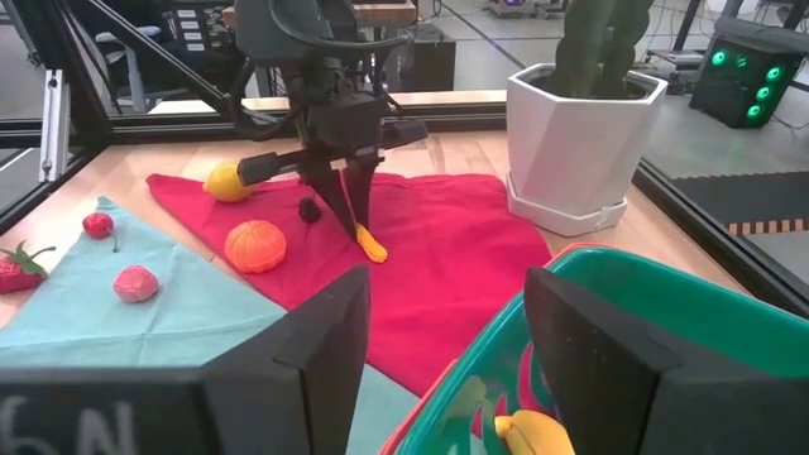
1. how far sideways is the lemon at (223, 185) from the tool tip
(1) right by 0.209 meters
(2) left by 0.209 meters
(2) left by 0.209 meters
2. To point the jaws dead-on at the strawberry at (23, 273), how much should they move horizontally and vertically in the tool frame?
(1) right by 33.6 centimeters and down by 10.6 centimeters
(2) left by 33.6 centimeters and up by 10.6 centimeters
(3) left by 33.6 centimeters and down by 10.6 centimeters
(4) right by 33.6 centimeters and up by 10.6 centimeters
(3) left by 33.6 centimeters and down by 10.6 centimeters
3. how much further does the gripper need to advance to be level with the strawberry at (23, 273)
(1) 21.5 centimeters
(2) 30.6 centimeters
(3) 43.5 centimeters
(1) 21.5 centimeters
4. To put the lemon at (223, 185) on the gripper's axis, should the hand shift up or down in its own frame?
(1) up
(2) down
(2) down
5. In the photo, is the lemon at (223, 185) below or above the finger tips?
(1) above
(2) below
(1) above
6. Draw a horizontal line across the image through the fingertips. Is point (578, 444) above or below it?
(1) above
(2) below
(2) below
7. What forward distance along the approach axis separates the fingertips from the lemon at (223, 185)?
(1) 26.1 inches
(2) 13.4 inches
(2) 13.4 inches
